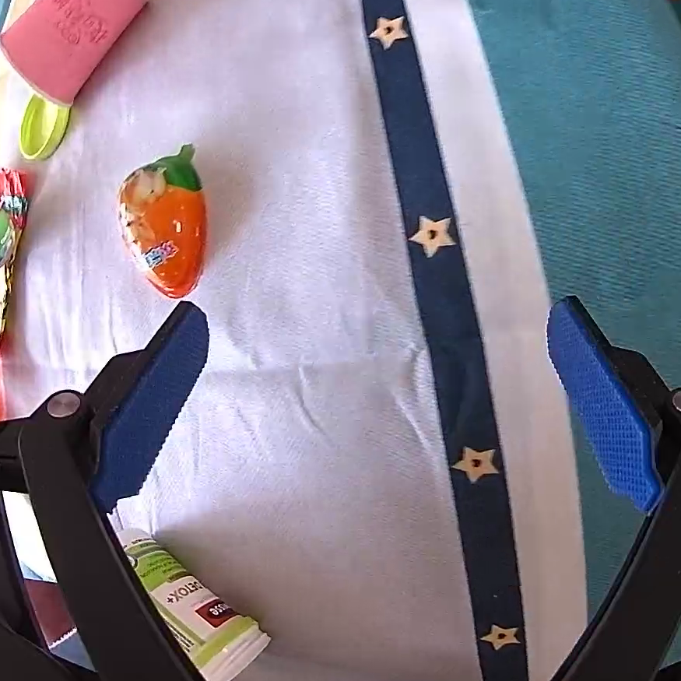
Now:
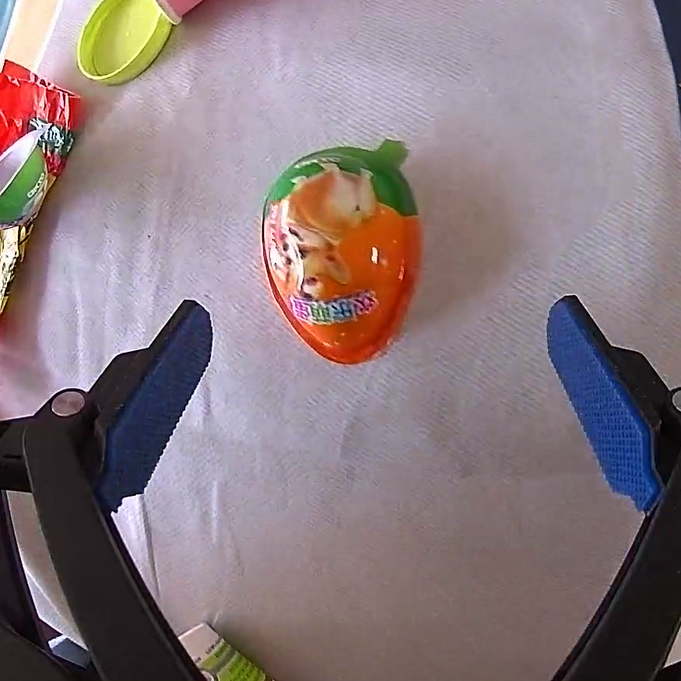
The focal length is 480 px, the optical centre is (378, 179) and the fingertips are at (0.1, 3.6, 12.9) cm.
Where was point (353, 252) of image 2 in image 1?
[155, 220]
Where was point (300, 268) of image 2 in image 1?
[129, 237]
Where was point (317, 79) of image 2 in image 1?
[145, 119]
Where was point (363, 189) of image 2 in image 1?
[157, 178]
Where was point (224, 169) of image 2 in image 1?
[105, 193]
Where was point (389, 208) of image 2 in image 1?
[180, 188]
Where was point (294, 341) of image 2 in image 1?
[152, 291]
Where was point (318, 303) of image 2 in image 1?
[142, 256]
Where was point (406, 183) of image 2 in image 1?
[194, 170]
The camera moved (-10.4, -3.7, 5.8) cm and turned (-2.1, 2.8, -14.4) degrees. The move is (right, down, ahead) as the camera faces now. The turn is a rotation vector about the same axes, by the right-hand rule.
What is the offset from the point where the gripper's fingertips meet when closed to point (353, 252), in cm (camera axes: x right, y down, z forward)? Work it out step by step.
Match in image 1: (155, 220)
Lens distortion: too large to triangulate
Estimated depth ~ 13.5 cm
Right of the camera = (x - centre x) * depth / focal length = (353 - 378) * 13.5 / 480 = -0.7 cm
Down from the camera = (y - centre y) * depth / focal length = (252 - 179) * 13.5 / 480 = 2.1 cm
Offset = (right, down, depth) - fingertips = (-0.7, 2.1, 13.5) - (0.1, 3.6, 12.9) = (-0.8, -1.5, 0.6) cm
Between the fingers? maybe
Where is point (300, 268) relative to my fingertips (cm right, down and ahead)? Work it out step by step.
Match in image 1: (129, 237)
Lens distortion: too large to triangulate
Estimated depth ~ 13.5 cm
Right of the camera = (x - centre x) * depth / focal length = (300 - 378) * 13.5 / 480 = -2.2 cm
Down from the camera = (y - centre y) * depth / focal length = (268 - 179) * 13.5 / 480 = 2.5 cm
Offset = (right, down, depth) - fingertips = (-2.2, 2.5, 13.5) - (0.1, 3.6, 12.9) = (-2.3, -1.1, 0.6) cm
Between the fingers? maybe
